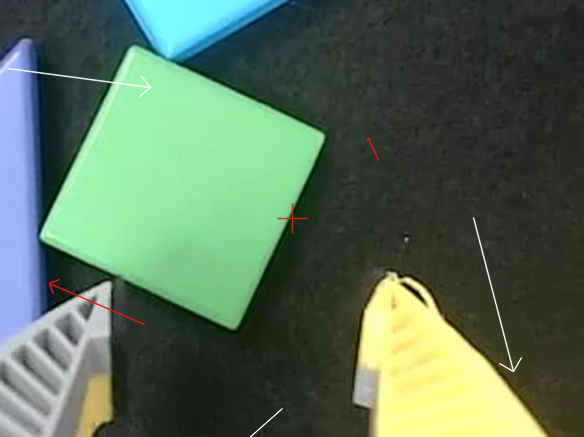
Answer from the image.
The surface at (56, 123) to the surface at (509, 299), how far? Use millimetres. 81 mm
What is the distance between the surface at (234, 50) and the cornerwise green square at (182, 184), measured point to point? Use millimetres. Somewhere around 27 mm.
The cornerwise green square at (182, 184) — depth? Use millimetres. Depth: 131 mm.
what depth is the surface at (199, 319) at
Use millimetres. I'd say 140 mm.
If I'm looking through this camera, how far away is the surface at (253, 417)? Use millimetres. Estimated at 141 mm.
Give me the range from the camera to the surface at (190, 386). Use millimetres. Looks like 140 mm.
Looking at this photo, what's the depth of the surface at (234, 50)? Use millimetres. It's 142 mm away.
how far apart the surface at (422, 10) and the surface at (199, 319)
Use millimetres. Close to 65 mm.
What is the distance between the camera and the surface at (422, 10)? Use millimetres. Roughly 147 mm.
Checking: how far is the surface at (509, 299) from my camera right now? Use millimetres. 147 mm from the camera.
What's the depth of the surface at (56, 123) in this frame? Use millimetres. 138 mm from the camera.
